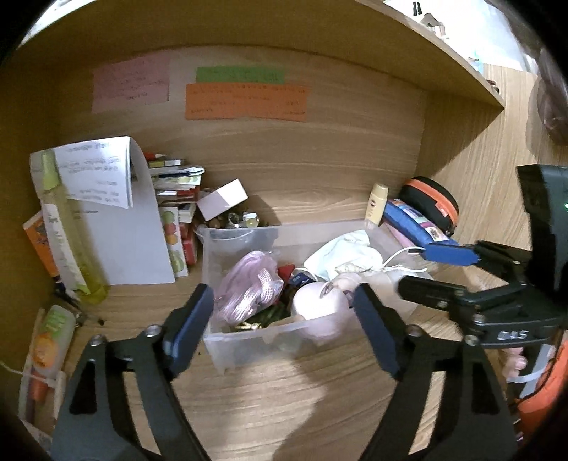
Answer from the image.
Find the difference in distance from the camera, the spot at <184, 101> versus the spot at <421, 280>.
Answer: Roughly 0.148 m.
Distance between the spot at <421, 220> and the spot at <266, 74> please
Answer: 0.396 m or so.
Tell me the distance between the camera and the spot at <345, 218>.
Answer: Depth: 0.486 m.
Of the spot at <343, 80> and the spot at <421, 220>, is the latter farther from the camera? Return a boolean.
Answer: True
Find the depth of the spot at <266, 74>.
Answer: The camera is 0.291 m from the spot at <266, 74>.
